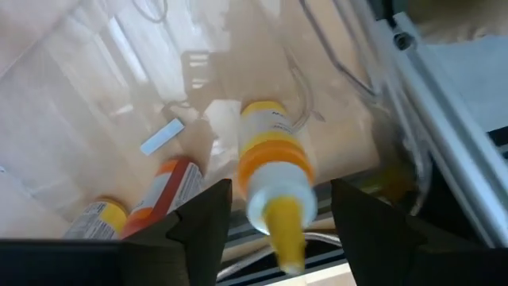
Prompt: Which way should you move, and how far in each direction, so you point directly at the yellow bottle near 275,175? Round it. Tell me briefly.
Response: 0 cm left and 1 cm up, then it's aligned.

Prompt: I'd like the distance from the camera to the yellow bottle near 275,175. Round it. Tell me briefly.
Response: Around 10 cm.

